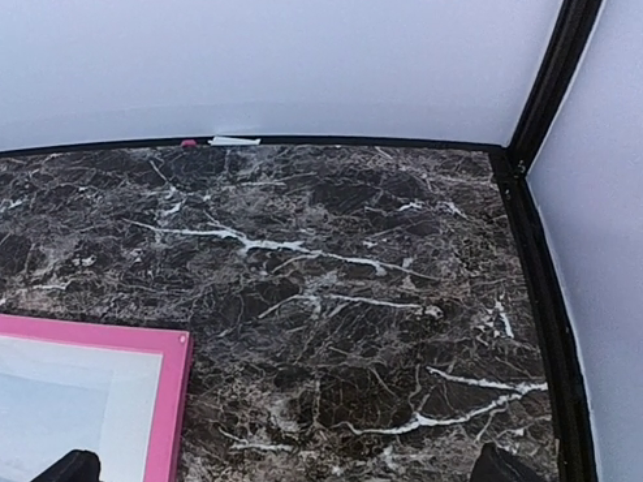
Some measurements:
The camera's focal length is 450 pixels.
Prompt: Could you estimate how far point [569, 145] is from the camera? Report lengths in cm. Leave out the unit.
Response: 46.0

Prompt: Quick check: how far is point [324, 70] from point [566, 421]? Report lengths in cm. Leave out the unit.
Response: 43.9

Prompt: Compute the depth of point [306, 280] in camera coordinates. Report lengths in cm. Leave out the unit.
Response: 41.4

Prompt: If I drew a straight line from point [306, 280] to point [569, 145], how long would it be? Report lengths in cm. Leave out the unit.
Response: 34.2

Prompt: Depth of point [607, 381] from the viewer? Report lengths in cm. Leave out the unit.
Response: 36.9

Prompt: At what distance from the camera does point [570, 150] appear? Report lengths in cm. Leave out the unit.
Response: 46.0

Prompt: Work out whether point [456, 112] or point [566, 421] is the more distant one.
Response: point [456, 112]

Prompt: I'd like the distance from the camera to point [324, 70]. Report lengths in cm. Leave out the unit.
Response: 47.7

